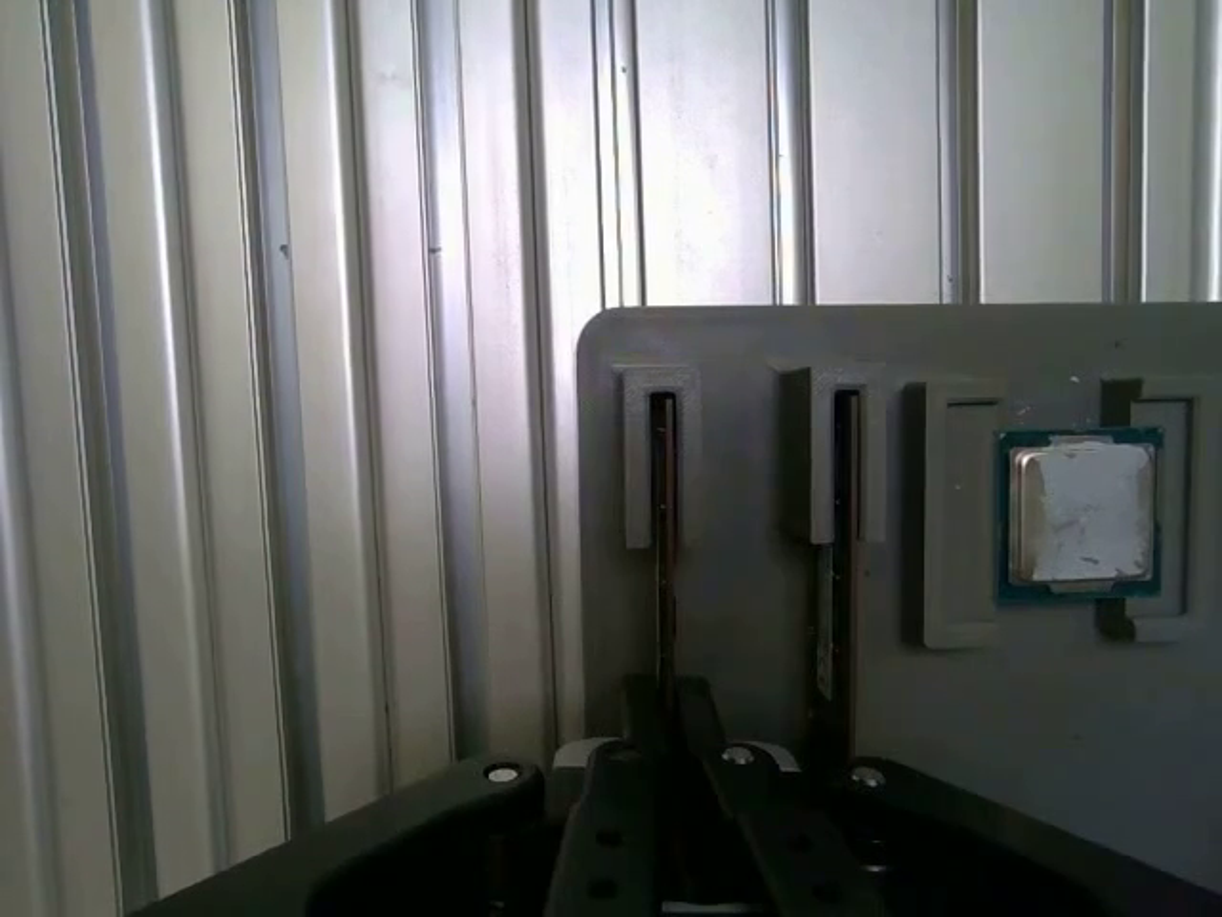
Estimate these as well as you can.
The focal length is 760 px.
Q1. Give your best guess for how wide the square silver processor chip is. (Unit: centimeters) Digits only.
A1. 3.2

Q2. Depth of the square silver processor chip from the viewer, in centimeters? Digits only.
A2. 15.7

